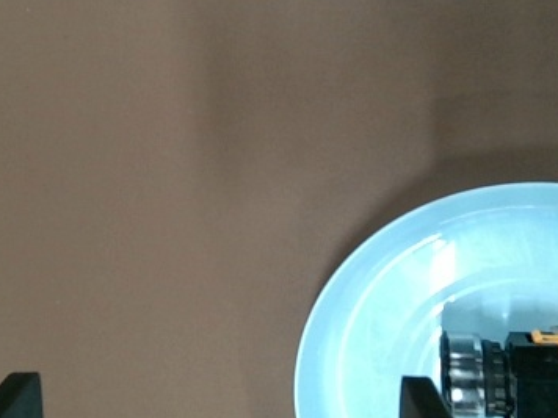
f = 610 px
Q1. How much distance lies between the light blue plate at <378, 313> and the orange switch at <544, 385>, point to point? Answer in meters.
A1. 0.067 meters

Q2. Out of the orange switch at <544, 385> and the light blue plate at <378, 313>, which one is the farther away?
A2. The light blue plate

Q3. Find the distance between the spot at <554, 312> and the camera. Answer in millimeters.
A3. 240 millimeters

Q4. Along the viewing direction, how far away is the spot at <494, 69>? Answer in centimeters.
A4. 23.0 centimeters

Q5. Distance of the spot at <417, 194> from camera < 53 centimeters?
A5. Yes

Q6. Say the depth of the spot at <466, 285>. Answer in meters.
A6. 0.246 meters

